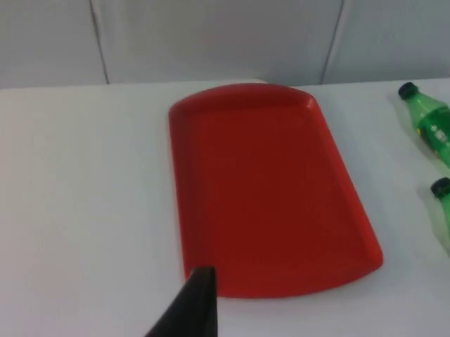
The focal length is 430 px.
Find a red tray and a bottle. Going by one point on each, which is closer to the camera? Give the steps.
Red tray: pixel (271, 210), depth ≈ 60.5 cm
Bottle: pixel (430, 114), depth ≈ 67.5 cm
Compare the depths: 60.5 < 67.5
Answer: red tray
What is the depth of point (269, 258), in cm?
55.9
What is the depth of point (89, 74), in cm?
73.3
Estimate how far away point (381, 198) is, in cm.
63.3
